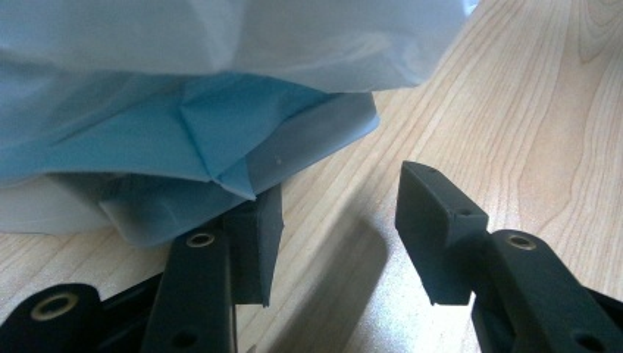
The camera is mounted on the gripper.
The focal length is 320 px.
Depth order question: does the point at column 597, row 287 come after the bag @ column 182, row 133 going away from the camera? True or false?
True
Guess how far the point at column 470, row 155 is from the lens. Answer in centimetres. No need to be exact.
14 cm
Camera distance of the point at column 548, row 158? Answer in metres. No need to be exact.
0.14 m
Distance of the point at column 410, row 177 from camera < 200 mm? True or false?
True
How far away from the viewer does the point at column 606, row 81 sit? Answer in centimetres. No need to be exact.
17 cm
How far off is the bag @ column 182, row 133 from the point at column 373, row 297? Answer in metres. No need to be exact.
0.08 m
